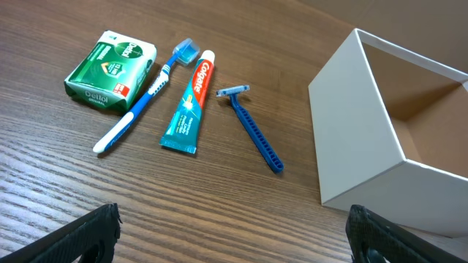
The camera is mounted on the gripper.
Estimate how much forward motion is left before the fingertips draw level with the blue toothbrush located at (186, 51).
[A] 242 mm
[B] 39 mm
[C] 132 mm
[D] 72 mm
[A]
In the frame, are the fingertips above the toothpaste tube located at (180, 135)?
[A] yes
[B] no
[B]
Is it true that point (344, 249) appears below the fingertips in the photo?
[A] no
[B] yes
[B]
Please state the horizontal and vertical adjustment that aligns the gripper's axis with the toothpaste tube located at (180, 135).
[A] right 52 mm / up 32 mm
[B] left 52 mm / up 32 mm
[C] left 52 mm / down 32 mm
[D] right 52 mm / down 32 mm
[C]
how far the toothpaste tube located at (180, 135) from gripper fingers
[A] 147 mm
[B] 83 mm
[A]
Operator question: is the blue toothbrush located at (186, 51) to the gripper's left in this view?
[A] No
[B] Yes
[B]
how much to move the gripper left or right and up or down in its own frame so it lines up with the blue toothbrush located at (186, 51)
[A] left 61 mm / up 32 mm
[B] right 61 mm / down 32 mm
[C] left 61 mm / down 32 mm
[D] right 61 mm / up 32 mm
[A]
